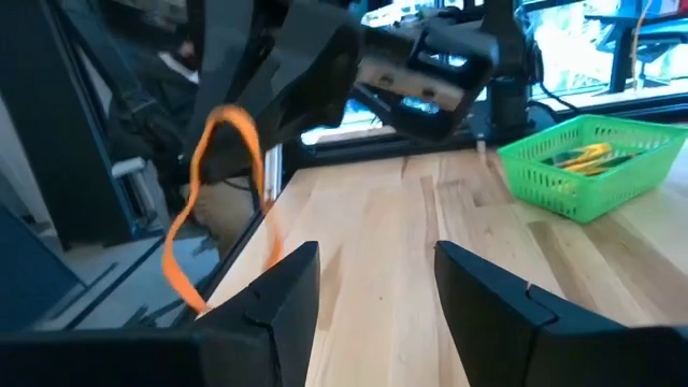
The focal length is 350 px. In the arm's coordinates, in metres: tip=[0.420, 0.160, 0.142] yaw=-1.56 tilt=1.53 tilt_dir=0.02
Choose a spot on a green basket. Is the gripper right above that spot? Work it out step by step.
Green basket: pixel (576, 195)
Spot straight below the gripper: below the picture
Error right in the picture ~ 0.181 m
Error up in the picture ~ 0.204 m
Picture right, in the arm's axes = (cos(yaw), sin(yaw)) = (cos(-1.56), sin(-1.56)) = (0.011, -1.000)
Picture up, in the arm's axes = (-sin(yaw), cos(yaw)) = (1.000, 0.011)
Move = error right * picture right + error up * picture up = 0.181 * (0.011, -1.000) + 0.204 * (1.000, 0.011) = (0.206, -0.179) m
Target = tip + move = (0.420, 0.160) + (0.206, -0.179) = (0.626, -0.019) m
Distance to move = sqrt(0.206**2 + (-0.179)**2) = 0.273 m
Lined up (within 0.02 m)? 0.273 >= 0.02, so no
